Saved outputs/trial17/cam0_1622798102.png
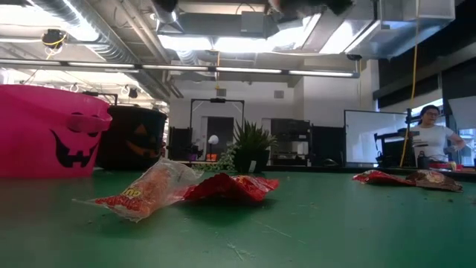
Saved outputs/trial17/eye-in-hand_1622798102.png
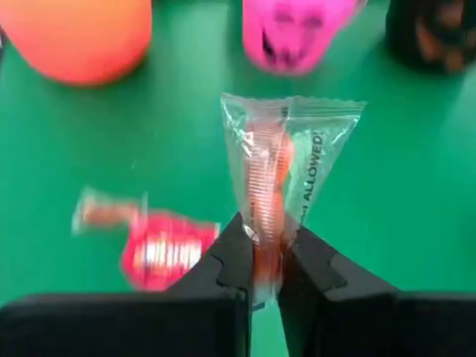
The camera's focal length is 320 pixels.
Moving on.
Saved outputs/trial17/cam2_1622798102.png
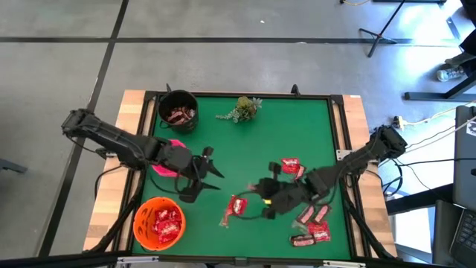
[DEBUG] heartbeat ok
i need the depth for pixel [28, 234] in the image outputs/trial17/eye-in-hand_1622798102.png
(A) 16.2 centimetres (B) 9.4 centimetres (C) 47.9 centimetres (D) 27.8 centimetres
(D)
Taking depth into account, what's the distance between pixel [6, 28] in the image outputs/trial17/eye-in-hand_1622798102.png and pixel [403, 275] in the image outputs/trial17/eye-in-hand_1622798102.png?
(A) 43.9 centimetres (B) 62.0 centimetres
(A)
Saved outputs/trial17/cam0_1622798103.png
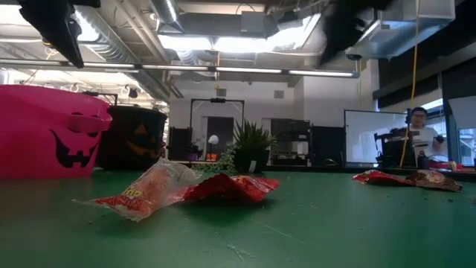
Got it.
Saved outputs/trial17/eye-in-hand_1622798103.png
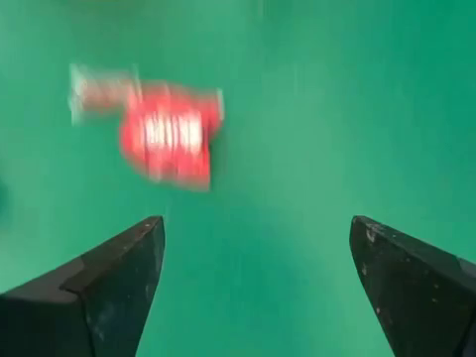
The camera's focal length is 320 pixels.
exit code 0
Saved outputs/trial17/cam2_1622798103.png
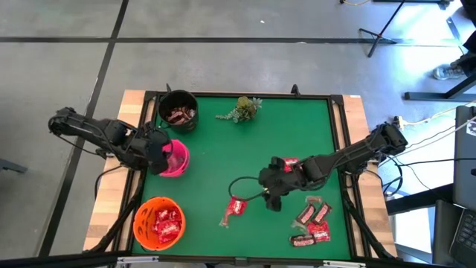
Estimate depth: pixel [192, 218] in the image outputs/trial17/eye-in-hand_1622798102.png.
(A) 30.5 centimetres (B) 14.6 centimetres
(A)
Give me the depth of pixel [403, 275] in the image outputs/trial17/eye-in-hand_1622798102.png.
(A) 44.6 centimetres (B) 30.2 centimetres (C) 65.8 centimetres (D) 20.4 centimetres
(B)
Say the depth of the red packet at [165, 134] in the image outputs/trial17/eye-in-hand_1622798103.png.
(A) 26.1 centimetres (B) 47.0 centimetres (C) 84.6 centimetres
(A)
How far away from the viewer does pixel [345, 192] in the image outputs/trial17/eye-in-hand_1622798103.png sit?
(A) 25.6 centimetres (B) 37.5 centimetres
(A)
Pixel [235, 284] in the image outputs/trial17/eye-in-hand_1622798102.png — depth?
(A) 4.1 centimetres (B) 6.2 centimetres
(B)
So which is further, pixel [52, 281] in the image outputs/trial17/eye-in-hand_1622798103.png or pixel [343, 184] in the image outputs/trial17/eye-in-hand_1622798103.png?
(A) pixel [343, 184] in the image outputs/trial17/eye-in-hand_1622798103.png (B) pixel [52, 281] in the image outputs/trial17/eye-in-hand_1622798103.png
(A)
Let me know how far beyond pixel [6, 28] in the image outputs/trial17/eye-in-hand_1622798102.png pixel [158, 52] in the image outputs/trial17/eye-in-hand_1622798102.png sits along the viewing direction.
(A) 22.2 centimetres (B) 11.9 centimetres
(B)
